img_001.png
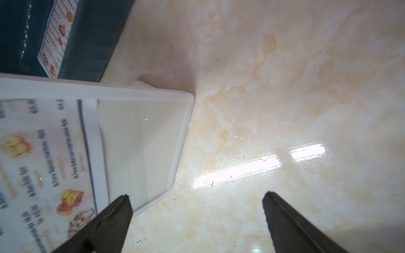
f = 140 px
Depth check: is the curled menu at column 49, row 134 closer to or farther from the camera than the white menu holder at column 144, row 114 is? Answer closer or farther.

Closer.

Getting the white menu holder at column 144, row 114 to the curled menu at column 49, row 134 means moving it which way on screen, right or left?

Left.

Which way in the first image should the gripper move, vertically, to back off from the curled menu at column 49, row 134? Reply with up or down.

Down.

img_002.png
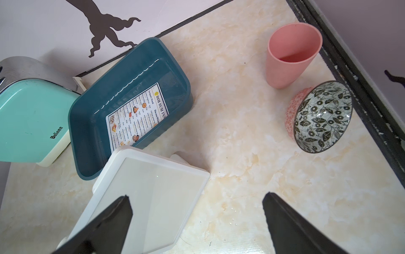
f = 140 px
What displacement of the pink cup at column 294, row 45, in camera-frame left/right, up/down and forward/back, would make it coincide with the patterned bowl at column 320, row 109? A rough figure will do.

6 cm right; 11 cm down; 1 cm forward.

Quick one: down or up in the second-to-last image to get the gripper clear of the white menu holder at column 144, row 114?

Down.

